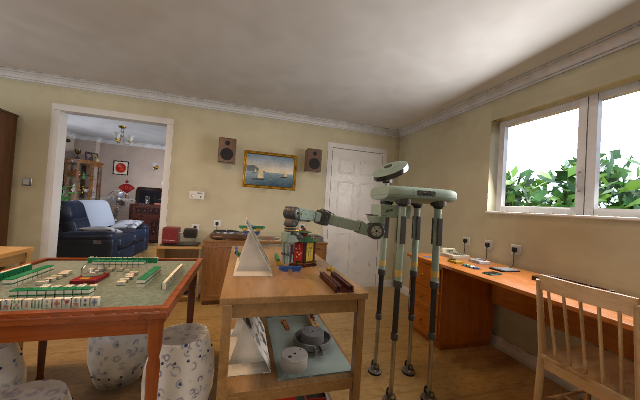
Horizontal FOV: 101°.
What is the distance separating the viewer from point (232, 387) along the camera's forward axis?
3.420 feet

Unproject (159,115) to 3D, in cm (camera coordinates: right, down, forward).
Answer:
(-193.1, -101.7, 316.3)

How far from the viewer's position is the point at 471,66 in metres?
2.151

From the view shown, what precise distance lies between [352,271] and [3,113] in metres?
4.273

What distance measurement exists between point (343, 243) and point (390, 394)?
7.554 feet

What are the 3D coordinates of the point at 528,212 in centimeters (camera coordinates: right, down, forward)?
(180.5, 10.8, 227.5)

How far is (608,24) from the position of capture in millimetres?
1603

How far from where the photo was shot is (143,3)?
1.676 meters

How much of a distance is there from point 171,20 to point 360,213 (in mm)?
2998

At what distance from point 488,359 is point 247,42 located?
3.179 metres

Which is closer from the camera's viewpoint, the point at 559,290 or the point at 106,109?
the point at 559,290

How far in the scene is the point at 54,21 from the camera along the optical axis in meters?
1.914

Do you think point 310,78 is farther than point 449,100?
No

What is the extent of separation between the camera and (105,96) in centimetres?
301.0

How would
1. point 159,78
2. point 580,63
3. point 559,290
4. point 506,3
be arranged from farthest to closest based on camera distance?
point 159,78 > point 580,63 > point 506,3 > point 559,290

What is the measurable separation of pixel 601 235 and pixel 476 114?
1531 millimetres

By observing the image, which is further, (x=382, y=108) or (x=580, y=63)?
(x=382, y=108)

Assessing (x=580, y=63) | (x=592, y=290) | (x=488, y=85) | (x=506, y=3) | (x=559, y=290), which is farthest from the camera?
(x=488, y=85)

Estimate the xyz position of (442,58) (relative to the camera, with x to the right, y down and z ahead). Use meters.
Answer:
(0.962, -1.112, 2.065)

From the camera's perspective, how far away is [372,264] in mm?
3938

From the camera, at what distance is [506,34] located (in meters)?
1.748

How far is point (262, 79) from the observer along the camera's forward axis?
8.579 feet

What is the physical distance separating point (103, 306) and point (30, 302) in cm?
22.1
